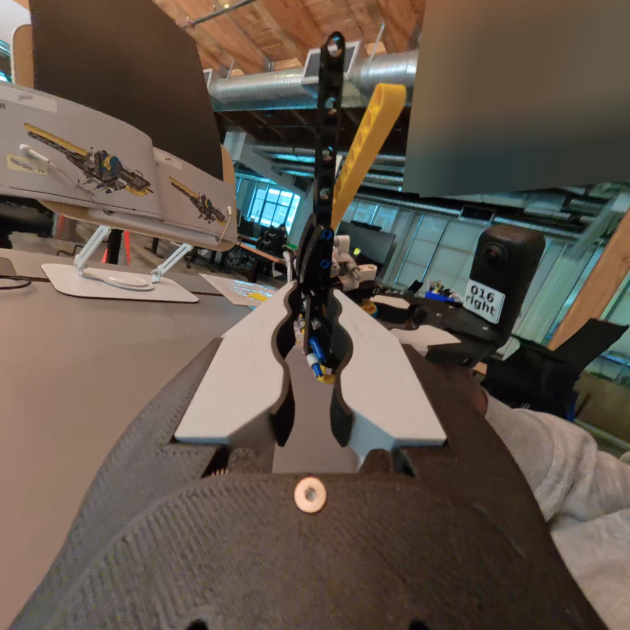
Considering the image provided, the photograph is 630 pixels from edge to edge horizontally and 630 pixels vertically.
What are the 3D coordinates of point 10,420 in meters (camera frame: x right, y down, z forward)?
(-0.219, 0.076, 0.190)

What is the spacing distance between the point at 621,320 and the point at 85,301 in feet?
20.97

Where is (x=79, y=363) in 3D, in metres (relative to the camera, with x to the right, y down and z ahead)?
(-0.240, 0.049, 0.269)

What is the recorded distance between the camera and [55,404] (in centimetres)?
21.4

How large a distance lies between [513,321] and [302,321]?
7.63 inches

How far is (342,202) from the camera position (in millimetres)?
126

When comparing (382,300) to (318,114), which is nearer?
(318,114)

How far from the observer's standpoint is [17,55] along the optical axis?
0.31m

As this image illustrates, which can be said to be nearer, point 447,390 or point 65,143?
point 447,390

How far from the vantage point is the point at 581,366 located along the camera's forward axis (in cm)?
161.7

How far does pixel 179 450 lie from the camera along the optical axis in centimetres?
6.2

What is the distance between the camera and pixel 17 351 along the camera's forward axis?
0.26 metres

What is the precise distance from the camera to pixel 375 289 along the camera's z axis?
0.586 feet

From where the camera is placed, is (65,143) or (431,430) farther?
(65,143)

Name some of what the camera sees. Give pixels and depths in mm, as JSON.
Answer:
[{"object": "propped instruction booklet", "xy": [85, 163], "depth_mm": 344}]

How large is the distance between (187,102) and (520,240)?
2.030 feet

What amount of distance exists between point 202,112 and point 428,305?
60.2 centimetres

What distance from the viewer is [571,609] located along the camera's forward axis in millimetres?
41
